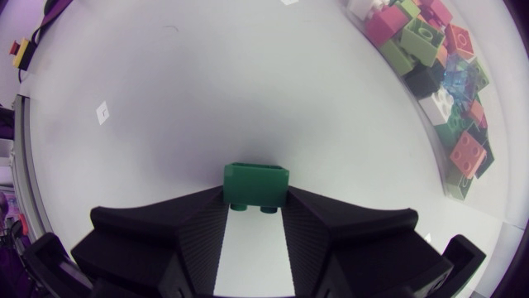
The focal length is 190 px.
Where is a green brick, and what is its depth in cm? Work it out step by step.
Pixel: (256, 182)
Edge pixels: (254, 204), (257, 164)
Size in the image = √((257 - 254)² + (204 - 164)²) = 40 px
Actual size ≈ 1.9 cm
Distance = focal length · actual size / size in the image = 190 · 1.9 / 40 = 9.0 cm
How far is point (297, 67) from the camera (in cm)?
12.9
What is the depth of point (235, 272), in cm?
11.7
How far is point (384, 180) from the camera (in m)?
0.121
